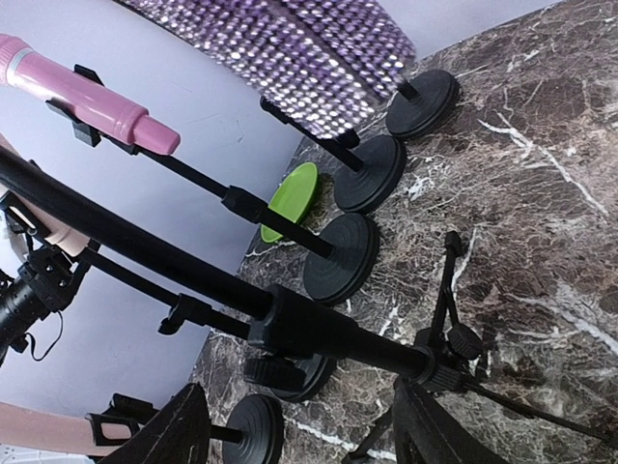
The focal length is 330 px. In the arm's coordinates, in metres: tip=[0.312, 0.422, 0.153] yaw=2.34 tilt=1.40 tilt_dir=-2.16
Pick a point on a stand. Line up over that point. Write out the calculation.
Stand: pixel (426, 101)
Going straight down, the gripper lands at: (484, 432)
Error right in the picture ≈ 0.085 m (measured parallel to the ground, though from here the point appears left of the landing spot)
Error up in the picture ≈ 0.320 m
Picture right, in the arm's axes = (cos(yaw), sin(yaw)) = (cos(2.34), sin(2.34)) = (-0.696, 0.718)
Picture up, in the arm's axes = (-sin(yaw), cos(yaw)) = (-0.718, -0.696)
Move = error right × picture right + error up × picture up = 0.085 × (-0.696, 0.718) + 0.320 × (-0.718, -0.696) = (-0.289, -0.162) m
Goal = tip + move = (0.312, 0.422) + (-0.289, -0.162) = (0.023, 0.260) m
Length of the move = √((-0.289)² + (-0.162)²) = 0.331 m
Lined up before moving (within 0.02 m)? 0.331 ≥ 0.02, so no
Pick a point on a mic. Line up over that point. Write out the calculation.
Mic: pixel (129, 121)
Going straight down, the gripper lands at: (484, 432)
Error right in the picture ≈ -0.062 m
Error up in the picture ≈ 0.180 m
Picture right, in the arm's axes = (cos(yaw), sin(yaw)) = (cos(2.34), sin(2.34)) = (-0.696, 0.718)
Picture up, in the arm's axes = (-sin(yaw), cos(yaw)) = (-0.718, -0.696)
Move = error right × picture right + error up × picture up = -0.062 × (-0.696, 0.718) + 0.180 × (-0.718, -0.696) = (-0.086, -0.170) m
Goal = tip + move = (0.312, 0.422) + (-0.086, -0.170) = (0.226, 0.252) m
Length of the move = √((-0.086)² + (-0.170)²) = 0.191 m
Lined up before moving (within 0.02 m)? 0.191 ≥ 0.02, so no
